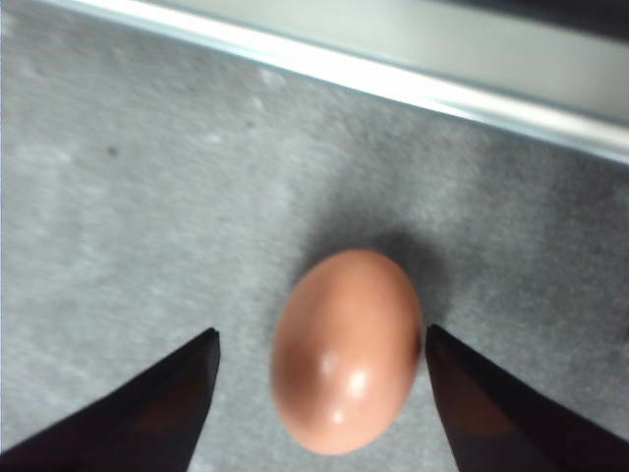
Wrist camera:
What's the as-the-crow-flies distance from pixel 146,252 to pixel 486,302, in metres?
approximately 0.123 metres
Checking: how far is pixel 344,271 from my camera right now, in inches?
approximately 4.9 inches
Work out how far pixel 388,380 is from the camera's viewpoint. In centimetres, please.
approximately 11.8 centimetres
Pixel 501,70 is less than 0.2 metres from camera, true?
yes
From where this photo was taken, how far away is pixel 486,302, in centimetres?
approximately 14.5 centimetres
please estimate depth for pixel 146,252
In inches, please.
approximately 6.6 inches
